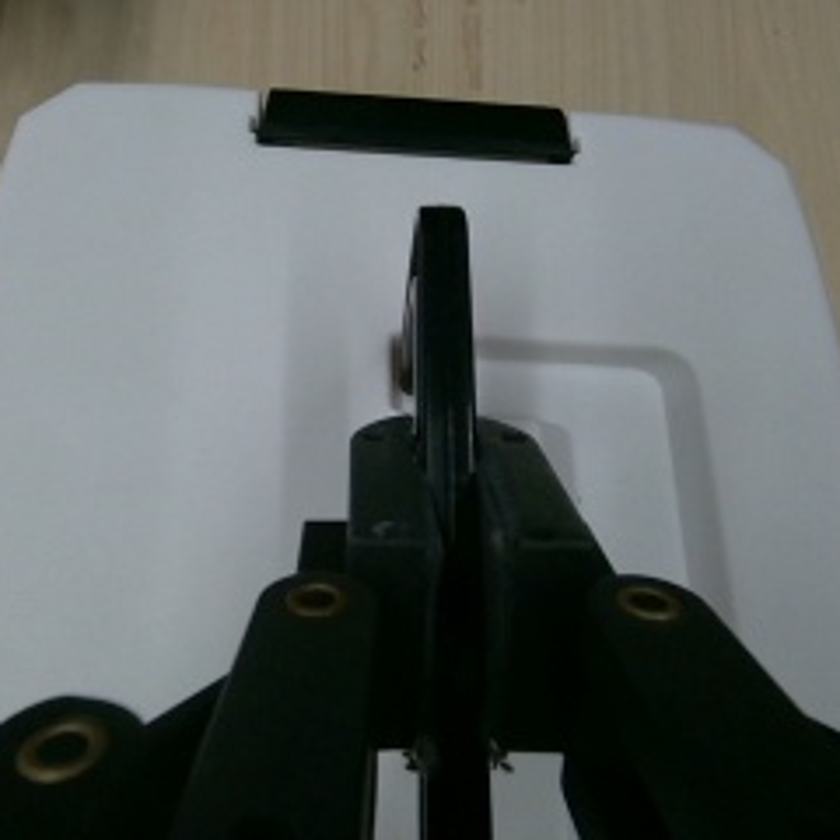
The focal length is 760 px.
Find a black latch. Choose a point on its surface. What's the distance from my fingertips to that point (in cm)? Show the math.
Where the fingertips would meet: at (419, 464), depth ≈ 11.2 cm
Black latch: at (418, 120), depth ≈ 16.8 cm
Ahead = object depth − fingertip depth = 16.8 − 11.2 = 5.6 cm
Right of the fingertips ≈ 0.4 cm
Down from the fingertips ≈ -7.3 cm
Total distance = √(ahead² + right² + down²) = √(5.6² + 0.4² + (-7.3)²) = 9.2 cm
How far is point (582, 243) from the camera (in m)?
0.171
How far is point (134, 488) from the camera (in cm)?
14.9
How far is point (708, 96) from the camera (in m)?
0.340
